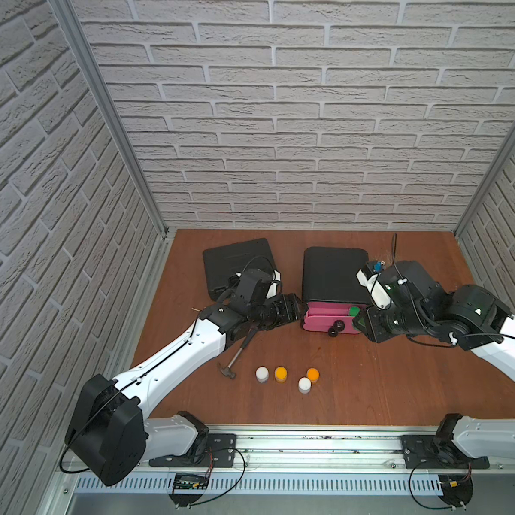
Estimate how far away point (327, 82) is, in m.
0.84
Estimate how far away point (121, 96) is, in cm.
87.5
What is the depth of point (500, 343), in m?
0.41
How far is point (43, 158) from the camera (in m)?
0.67
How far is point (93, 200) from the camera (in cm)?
84.2
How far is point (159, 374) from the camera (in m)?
0.46
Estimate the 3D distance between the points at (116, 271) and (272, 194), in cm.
57.1
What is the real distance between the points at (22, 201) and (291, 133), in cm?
68.8
